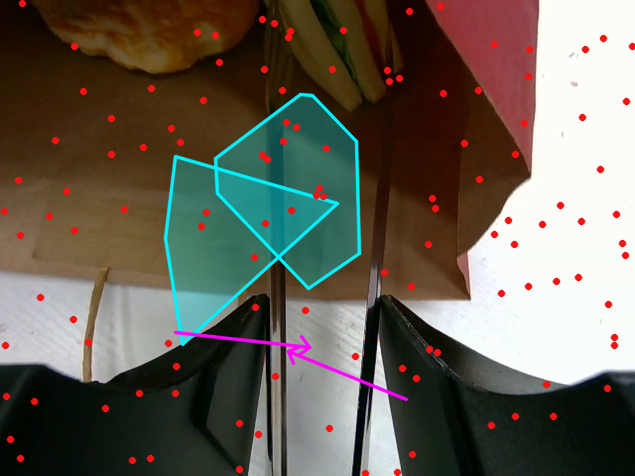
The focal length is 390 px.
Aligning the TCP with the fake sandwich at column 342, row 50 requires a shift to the right.
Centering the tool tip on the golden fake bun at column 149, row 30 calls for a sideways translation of 4.0 inches left.
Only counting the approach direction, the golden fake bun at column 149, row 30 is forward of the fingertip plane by 6.2 inches.
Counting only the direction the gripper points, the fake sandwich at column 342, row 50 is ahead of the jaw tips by 5.4 inches.
